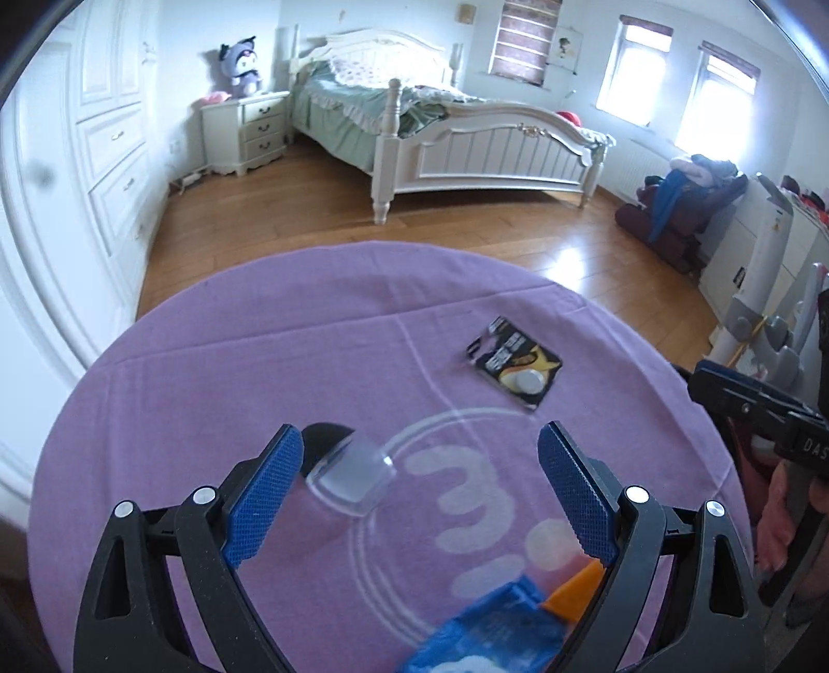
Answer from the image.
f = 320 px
- the black coin-battery card at (x=516, y=363), width
Tell me briefly.
- Probably around 2.5 inches.
- How far is the purple cloth at (x=208, y=373) located from the white bed at (x=467, y=135)? Answer in a sentence.
- That's roughly 63.7 inches.
- Could you work out the distance between the black coin-battery card at (x=516, y=363) and the nightstand at (x=249, y=130)? Tell me briefly.
- Estimated: 98.2 inches.
